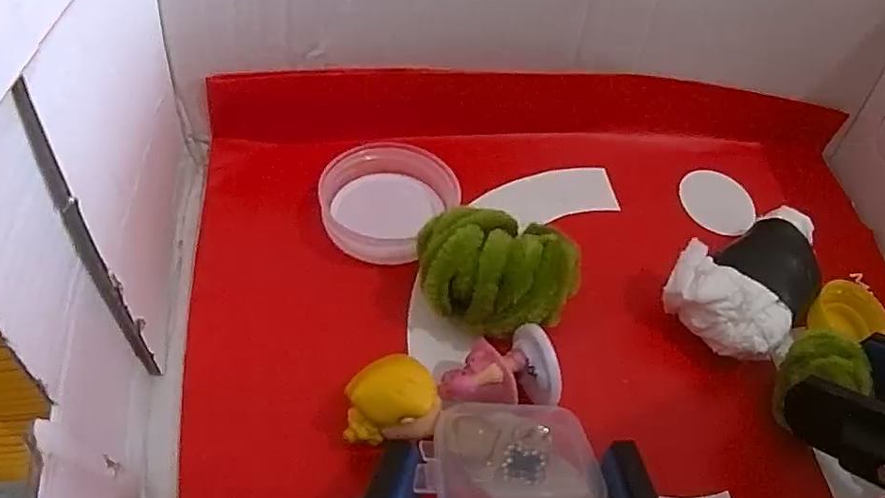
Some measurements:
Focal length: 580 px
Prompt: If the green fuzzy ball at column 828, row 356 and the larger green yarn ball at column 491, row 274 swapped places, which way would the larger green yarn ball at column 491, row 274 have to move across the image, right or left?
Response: right

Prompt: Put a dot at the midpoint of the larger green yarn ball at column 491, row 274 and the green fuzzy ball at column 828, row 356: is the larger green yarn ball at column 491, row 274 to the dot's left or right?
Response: left

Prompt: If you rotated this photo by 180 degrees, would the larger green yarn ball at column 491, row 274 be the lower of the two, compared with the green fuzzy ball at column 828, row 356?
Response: yes

